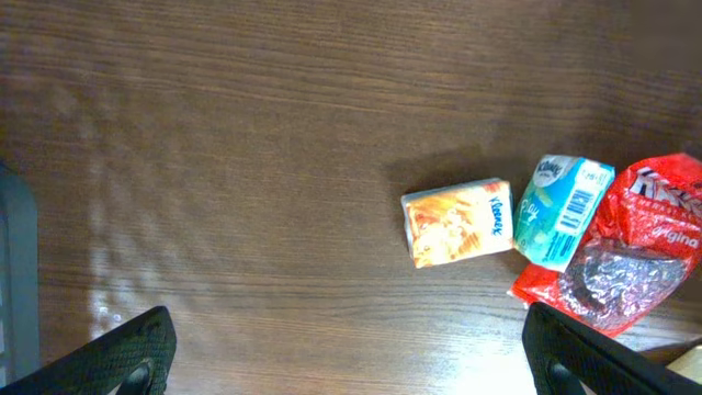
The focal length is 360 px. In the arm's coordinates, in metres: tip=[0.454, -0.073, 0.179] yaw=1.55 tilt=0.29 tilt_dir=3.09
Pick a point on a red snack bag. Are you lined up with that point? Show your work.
Red snack bag: at (637, 257)
Spot straight below the gripper: (348, 200)
Error right in the image ≈ 0.207 m
Error up in the image ≈ -0.033 m
Image right, in the arm's axes = (cos(yaw), sin(yaw)) = (cos(1.55), sin(1.55)) = (0.021, 1.000)
Image up, in the arm's axes = (-sin(yaw), cos(yaw)) = (-1.000, 0.021)
Move = error right × image right + error up × image up = 0.207 × (0.021, 1.000) + (-0.033) × (-1.000, 0.021) = (0.037, 0.206) m
Target = tip + move = (0.454, -0.073) + (0.037, 0.206) = (0.491, 0.133) m
Distance to move = √(0.037² + 0.206²) = 0.209 m
Lined up (within 0.02 m)? 0.209 ≥ 0.02, so no
